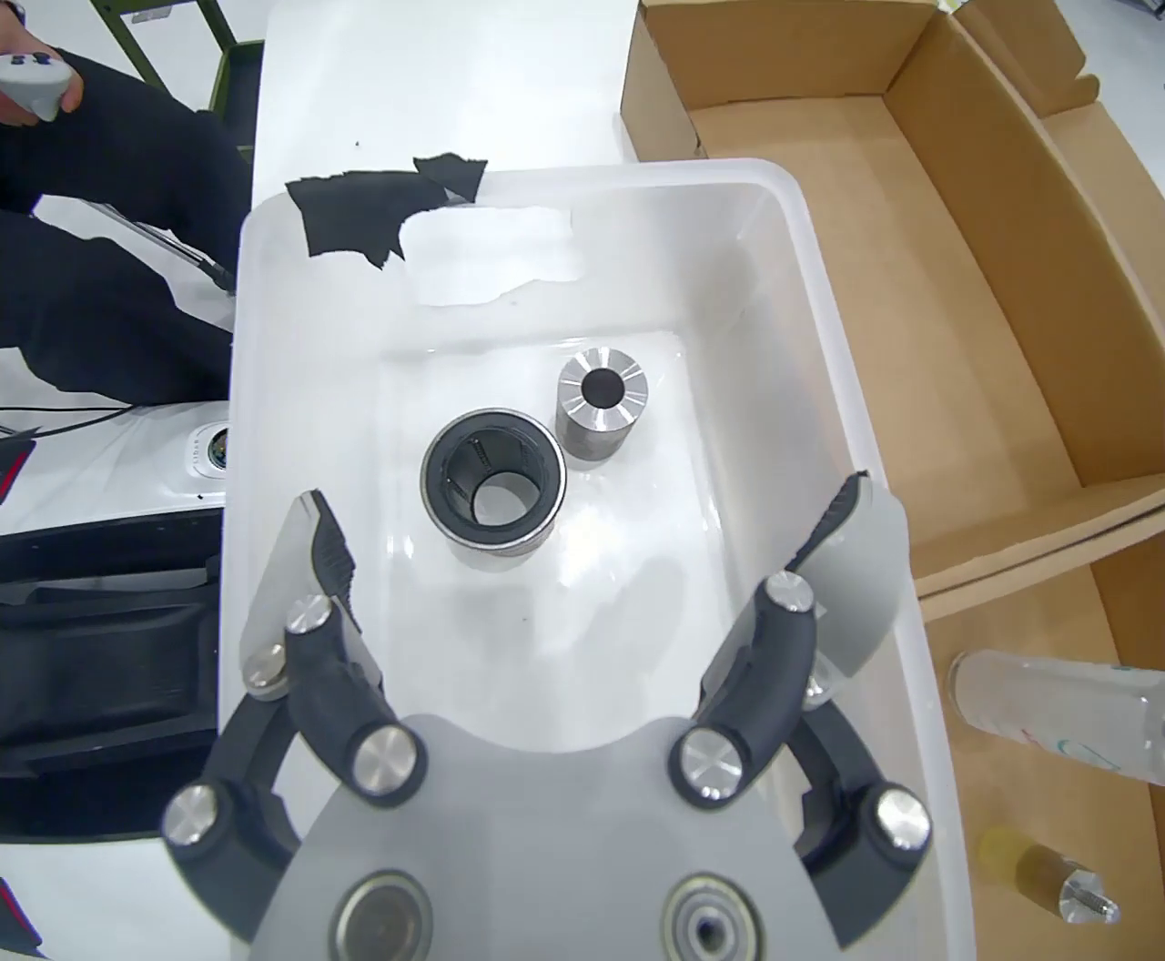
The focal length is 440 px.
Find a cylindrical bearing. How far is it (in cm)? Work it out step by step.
Location: (601, 381)
Edges: (557, 403), (645, 403)
Apparent size = 645 - 557 = 88 px
True size ≈ 3.7 cm
Distance = focal length × true size / apparent size = 440 × 3.7 / 88 = 18.5 cm
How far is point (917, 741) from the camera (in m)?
0.110
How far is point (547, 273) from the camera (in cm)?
19.3
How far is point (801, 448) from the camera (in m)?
0.156
